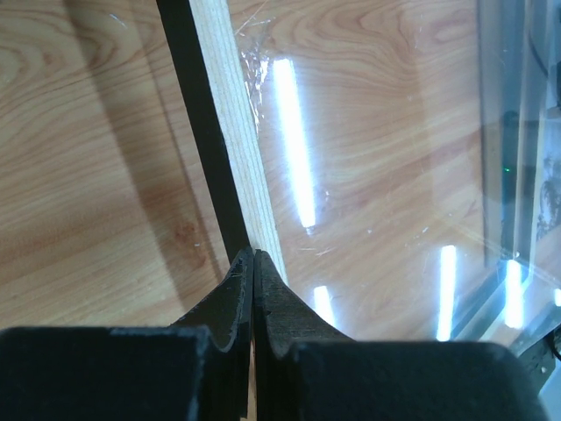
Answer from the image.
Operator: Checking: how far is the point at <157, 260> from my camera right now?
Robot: 18.0 centimetres
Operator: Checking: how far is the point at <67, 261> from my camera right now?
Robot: 15.5 centimetres
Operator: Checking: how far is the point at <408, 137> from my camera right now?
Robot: 28.8 centimetres
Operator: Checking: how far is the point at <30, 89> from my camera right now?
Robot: 13.9 centimetres
